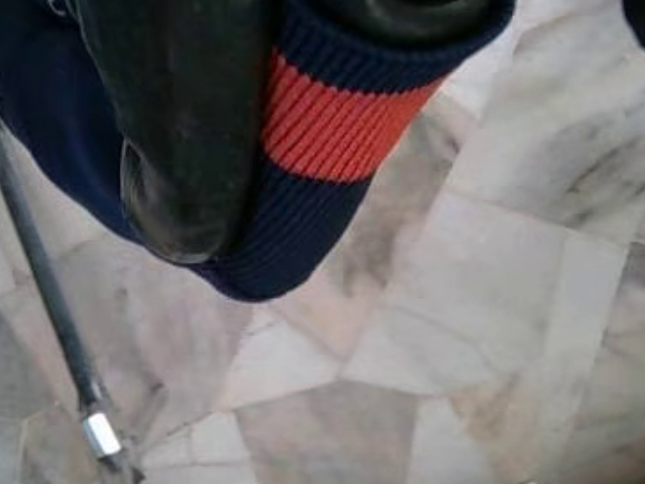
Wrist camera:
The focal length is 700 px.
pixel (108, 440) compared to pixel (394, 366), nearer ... pixel (108, 440)
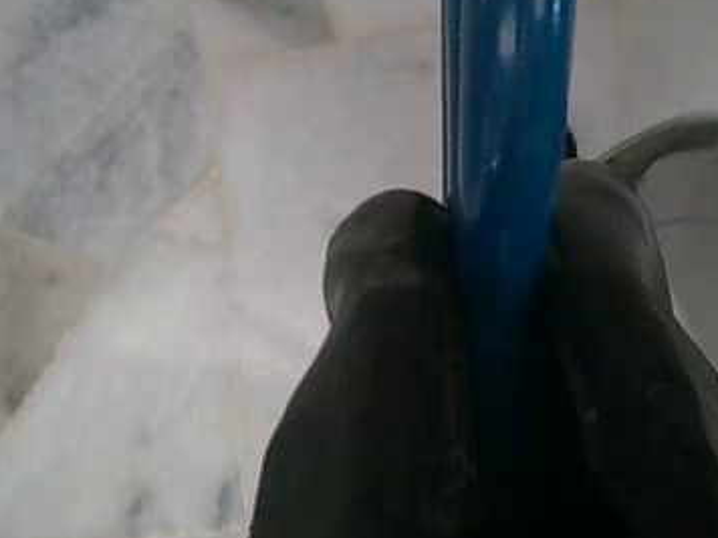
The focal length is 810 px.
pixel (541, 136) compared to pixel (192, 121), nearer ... pixel (541, 136)
